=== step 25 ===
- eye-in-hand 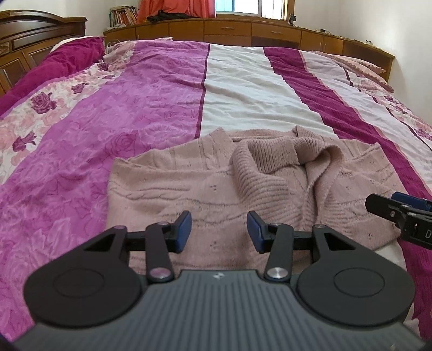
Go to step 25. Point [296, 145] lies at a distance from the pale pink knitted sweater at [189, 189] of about 6 in.
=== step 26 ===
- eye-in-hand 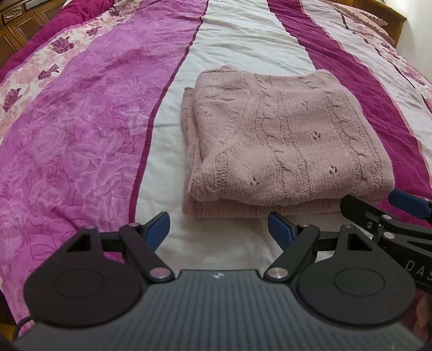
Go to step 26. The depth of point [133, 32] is 22 in.
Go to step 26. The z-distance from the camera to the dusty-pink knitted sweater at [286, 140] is 7 in.
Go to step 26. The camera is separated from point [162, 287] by 2 in.
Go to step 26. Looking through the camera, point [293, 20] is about 24 in away.
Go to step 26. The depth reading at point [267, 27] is 21 in.
